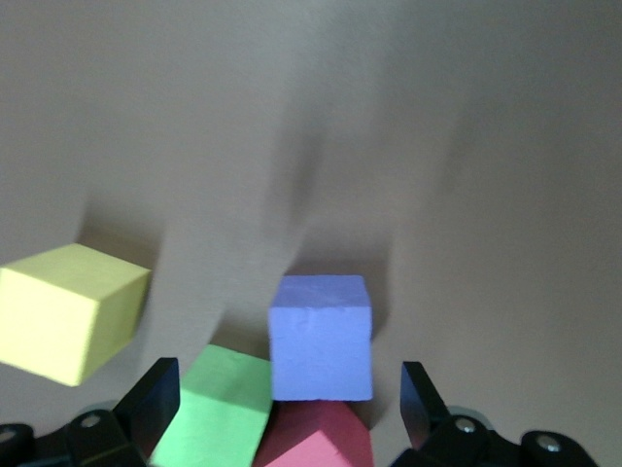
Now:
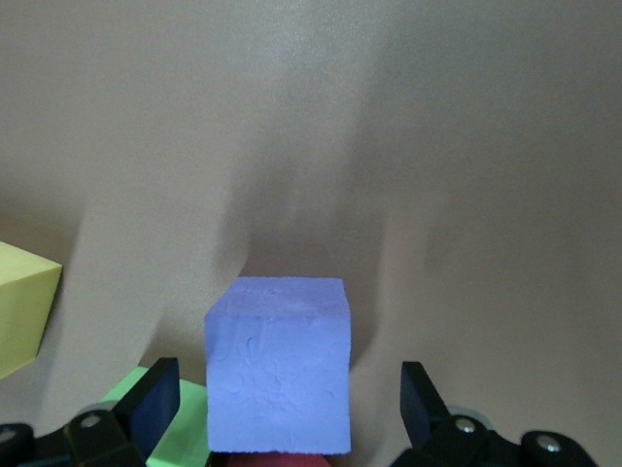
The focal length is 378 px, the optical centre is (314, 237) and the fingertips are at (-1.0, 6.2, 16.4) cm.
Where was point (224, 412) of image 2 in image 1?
[283, 373]
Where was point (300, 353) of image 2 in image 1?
[335, 331]
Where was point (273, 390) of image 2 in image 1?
[317, 357]
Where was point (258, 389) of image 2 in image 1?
[307, 357]
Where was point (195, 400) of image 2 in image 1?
[255, 367]
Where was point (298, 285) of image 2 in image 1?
[331, 282]
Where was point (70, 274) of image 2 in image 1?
[156, 277]
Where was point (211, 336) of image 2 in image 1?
[273, 321]
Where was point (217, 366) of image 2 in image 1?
[278, 342]
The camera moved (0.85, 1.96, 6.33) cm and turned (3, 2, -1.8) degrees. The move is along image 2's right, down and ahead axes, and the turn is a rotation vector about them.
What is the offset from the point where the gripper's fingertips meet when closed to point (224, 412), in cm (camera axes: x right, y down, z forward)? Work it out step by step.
In image 1: (283, 373)
Lens distortion: small
Without the rotation = (283, 373) rotated by (-3, -2, 1.8) degrees = (264, 395)
Shift in x = 264 - 224 = 40 px
Pixels from centre = 264 - 314 = -50 px
Depth = (focal length * move right - pixels from centre * move ahead) / shift = (378 * 0.85 - (-50) * 6.33) / 40 = (321.3 - (-316.5)) / 40 = 637.8 / 40 = 15.9 cm
Right of the camera = (x - centre x) * depth / focal length = (224 - 314) * 15.9 / 378 = -3.8 cm
Down from the camera = (y - centre y) * depth / focal length = (412 - 237) * 15.9 / 378 = 7.4 cm
From the fingertips = (right, down, depth) - fingertips = (-3.8, 7.4, 15.9) - (-1.0, 6.2, 16.4) = (-2.8, 1.2, -0.5) cm
Would closing now pinch that exact spot? maybe
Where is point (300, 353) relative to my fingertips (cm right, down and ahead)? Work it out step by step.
In image 1: (335, 331)
Lens distortion: small
Without the rotation = (335, 331) rotated by (-3, -2, 1.8) degrees = (319, 353)
Shift in x = 319 - 300 = 19 px
Pixels from centre = 319 - 314 = 5 px
Depth = (focal length * move right - pixels from centre * move ahead) / shift = (378 * 0.85 - 5 * 6.33) / 19 = (321.3 - 31.65) / 19 = 289.65 / 19 = 15.2 cm
Right of the camera = (x - centre x) * depth / focal length = (300 - 314) * 15.2 / 378 = -0.6 cm
Down from the camera = (y - centre y) * depth / focal length = (353 - 237) * 15.2 / 378 = 4.7 cm
From the fingertips = (right, down, depth) - fingertips = (-0.6, 4.7, 15.2) - (-1.0, 6.2, 16.4) = (0.4, -1.5, -1.2) cm
Would closing now pinch that exact spot? maybe
